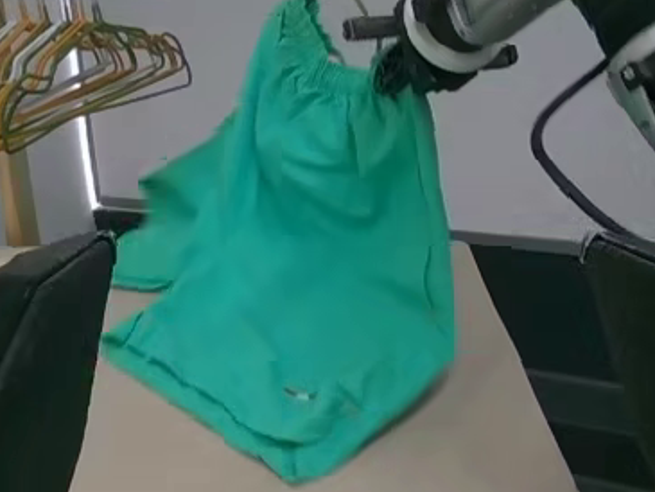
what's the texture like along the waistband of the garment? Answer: gathered and ruffled
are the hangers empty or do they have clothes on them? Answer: the hangers are empty.
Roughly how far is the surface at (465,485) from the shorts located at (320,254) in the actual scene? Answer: 22.9 centimeters
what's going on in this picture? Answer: a robot arm is holding up a piece of green clothing over a pale table, with a bunch of hangers off to the left.
